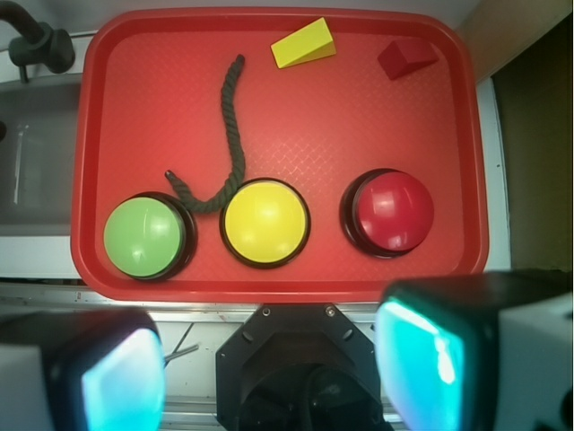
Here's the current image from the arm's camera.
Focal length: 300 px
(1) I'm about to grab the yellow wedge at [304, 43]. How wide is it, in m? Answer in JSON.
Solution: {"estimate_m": 0.032}
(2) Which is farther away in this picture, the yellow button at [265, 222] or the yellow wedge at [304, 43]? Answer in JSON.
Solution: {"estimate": "yellow wedge"}
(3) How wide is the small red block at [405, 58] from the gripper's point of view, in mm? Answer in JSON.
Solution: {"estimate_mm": 34}
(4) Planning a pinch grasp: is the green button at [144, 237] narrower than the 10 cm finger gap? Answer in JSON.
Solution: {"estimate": true}
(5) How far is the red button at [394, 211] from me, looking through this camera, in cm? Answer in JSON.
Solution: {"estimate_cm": 25.3}
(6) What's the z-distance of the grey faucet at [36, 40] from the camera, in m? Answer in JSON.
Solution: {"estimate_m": 0.257}
